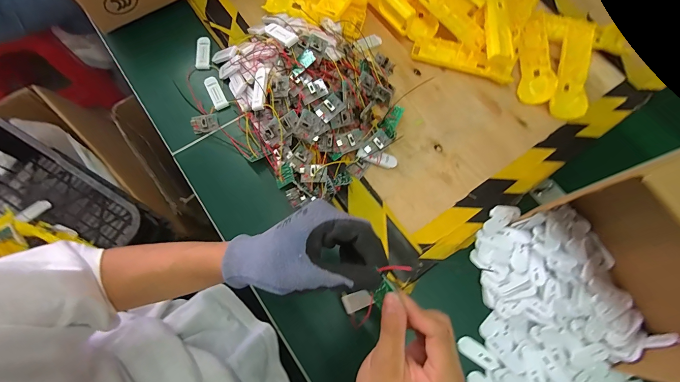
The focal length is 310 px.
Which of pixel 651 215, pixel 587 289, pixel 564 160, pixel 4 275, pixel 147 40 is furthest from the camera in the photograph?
pixel 147 40

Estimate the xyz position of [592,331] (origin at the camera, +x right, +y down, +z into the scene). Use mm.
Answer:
(296, 165, 364)

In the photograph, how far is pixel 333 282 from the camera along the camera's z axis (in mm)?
251

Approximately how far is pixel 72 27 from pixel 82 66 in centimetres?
25.5

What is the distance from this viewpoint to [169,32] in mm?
549

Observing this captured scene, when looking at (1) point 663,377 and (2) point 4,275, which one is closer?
(2) point 4,275

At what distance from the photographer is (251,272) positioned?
27.1 cm

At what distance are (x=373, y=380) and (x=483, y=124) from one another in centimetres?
38.7

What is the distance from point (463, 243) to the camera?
1.367ft

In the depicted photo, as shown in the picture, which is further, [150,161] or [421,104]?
[150,161]

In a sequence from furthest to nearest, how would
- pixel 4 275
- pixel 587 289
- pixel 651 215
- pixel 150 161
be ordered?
pixel 150 161 > pixel 587 289 > pixel 651 215 > pixel 4 275

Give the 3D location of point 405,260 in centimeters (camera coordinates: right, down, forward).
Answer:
(8.5, 9.1, 40.6)

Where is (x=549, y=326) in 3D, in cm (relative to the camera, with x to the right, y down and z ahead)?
(24.9, 16.1, 36.9)

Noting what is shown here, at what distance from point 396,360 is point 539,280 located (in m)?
0.256

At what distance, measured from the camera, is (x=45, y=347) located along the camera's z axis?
282 millimetres

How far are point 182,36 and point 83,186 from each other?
39.1cm

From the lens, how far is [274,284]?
0.261 meters

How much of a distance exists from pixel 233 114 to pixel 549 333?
519 millimetres

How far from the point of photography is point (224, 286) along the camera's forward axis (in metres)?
0.511

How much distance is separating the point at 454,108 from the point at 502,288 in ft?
0.881

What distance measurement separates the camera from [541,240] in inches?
15.32

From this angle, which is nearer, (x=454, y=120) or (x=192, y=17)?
(x=454, y=120)

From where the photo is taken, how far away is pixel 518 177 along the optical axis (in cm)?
44.4
